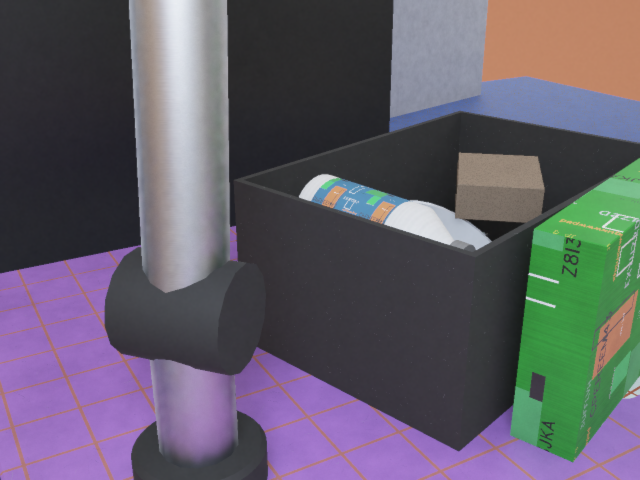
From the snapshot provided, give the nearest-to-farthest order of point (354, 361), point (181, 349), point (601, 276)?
1. point (181, 349)
2. point (601, 276)
3. point (354, 361)

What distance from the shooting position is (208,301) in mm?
464

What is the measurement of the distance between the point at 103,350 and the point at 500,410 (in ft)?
1.263

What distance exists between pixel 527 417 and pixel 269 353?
257 millimetres

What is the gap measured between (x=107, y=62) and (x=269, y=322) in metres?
0.604

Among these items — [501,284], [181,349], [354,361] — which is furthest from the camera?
[354,361]

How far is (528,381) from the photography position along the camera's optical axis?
1.909 feet

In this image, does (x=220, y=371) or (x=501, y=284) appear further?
(x=501, y=284)

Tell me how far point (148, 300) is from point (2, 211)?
29.57 inches

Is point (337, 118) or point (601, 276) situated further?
point (337, 118)

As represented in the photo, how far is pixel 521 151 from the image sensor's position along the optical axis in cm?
89.5

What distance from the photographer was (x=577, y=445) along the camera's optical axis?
1.888 feet

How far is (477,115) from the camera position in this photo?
36.32 inches

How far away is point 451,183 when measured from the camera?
0.965m

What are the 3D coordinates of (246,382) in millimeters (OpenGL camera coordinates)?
(-68, -131, -684)

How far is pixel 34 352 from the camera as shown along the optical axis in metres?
0.734

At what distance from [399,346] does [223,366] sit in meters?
0.181

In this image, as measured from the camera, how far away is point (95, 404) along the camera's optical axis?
0.653 meters

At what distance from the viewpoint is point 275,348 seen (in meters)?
0.720

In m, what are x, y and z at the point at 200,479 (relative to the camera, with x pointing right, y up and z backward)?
(-0.083, -0.166, -0.513)

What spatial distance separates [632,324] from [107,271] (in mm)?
596

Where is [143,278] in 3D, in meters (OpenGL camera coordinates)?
(-0.115, -0.025, -0.481)
